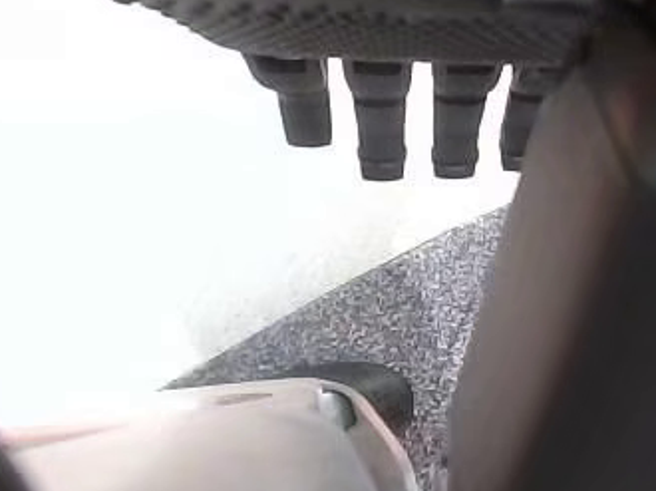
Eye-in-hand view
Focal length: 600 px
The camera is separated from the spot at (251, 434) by 9 cm.
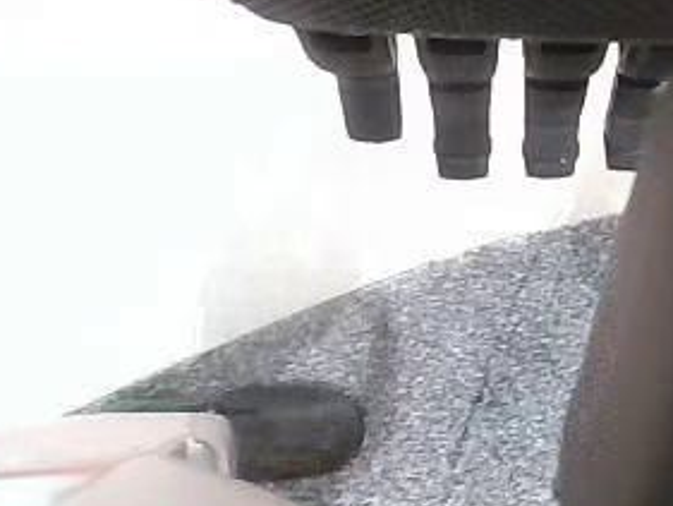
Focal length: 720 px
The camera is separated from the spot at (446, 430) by 64 cm.
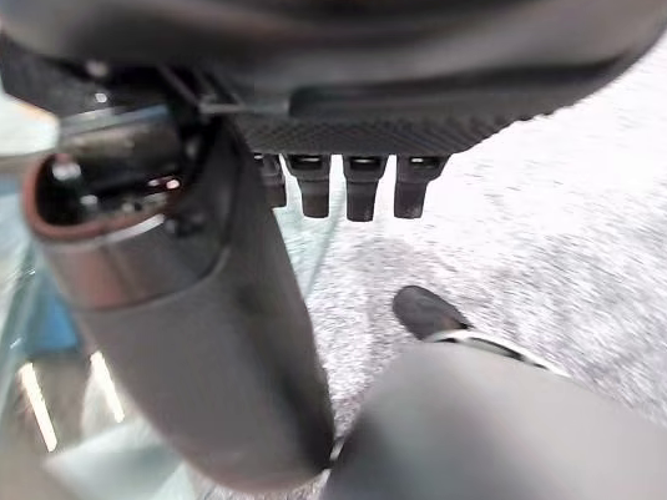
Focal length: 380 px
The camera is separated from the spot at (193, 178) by 5 cm.
